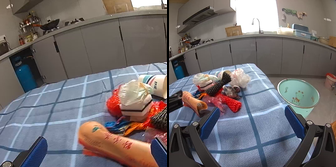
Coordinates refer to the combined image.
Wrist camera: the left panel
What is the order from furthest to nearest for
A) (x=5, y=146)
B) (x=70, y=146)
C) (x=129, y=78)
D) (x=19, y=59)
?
(x=19, y=59)
(x=129, y=78)
(x=5, y=146)
(x=70, y=146)

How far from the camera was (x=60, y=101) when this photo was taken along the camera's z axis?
46.0 centimetres

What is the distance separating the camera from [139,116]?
0.239 m

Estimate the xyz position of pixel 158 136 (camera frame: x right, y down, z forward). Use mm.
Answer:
(131, 90, 183)

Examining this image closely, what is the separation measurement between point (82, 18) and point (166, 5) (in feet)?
3.650

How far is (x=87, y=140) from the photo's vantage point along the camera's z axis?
20.9 cm

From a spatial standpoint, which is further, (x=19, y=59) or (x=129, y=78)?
(x=19, y=59)

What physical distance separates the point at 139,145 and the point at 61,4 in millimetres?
2238

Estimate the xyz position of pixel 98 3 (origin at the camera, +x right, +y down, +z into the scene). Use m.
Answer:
(0.175, -1.168, 1.579)

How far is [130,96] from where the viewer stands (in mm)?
212

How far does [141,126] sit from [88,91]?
255 mm

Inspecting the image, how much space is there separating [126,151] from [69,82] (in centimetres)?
45.4

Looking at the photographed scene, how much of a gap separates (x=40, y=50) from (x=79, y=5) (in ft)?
2.903

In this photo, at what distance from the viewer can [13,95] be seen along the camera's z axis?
1466mm

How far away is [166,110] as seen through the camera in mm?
199

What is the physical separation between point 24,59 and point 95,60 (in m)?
1.143

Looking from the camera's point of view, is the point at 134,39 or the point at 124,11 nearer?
the point at 134,39

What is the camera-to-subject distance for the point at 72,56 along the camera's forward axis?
1.555 metres

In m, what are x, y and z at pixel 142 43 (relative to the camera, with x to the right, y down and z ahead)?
(0.552, -0.401, 1.110)

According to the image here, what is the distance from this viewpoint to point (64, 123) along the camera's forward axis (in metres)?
0.342

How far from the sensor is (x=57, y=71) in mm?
1778

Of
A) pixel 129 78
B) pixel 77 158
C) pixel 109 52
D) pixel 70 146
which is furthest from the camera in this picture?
pixel 109 52

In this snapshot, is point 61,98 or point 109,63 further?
point 109,63
